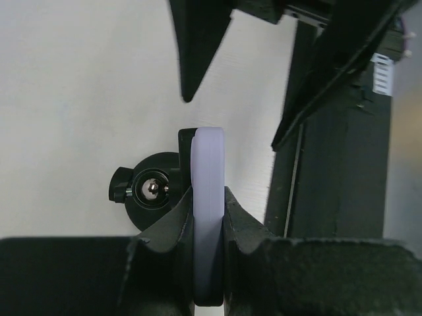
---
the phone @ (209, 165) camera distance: 0.109 m
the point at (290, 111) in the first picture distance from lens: 0.161 m
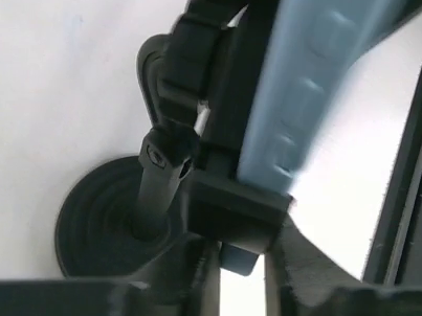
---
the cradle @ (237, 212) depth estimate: 0.091 m
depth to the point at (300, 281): 0.075 m
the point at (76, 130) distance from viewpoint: 0.304 m
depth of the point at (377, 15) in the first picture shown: 0.104 m
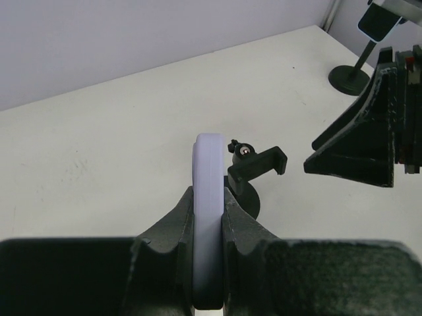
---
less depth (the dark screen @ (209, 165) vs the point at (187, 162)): The dark screen @ (209, 165)
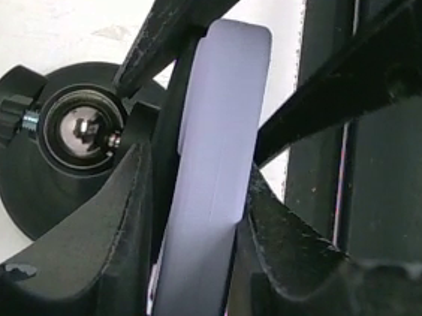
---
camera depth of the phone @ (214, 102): 0.109 m
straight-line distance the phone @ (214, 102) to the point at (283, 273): 0.042 m
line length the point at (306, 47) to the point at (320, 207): 0.097 m
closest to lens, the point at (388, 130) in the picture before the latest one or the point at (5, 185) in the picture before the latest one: The point at (388, 130) in the picture before the latest one
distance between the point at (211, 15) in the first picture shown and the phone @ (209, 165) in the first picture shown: 0.122 m
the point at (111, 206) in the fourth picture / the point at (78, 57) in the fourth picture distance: 0.252 m
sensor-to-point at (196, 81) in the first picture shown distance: 0.206 m
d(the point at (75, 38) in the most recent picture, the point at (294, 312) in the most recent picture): 0.319 m
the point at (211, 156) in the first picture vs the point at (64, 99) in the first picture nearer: The point at (211, 156) in the first picture
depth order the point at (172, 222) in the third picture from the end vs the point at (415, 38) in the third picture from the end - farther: The point at (415, 38) in the third picture from the end
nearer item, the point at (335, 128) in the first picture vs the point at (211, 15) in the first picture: The point at (211, 15) in the first picture
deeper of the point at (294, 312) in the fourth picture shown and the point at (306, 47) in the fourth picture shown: The point at (306, 47) in the fourth picture shown
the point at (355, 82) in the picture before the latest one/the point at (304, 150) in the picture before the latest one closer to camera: The point at (304, 150) in the picture before the latest one
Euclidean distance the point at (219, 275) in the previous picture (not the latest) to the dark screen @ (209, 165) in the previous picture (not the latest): 0.043 m
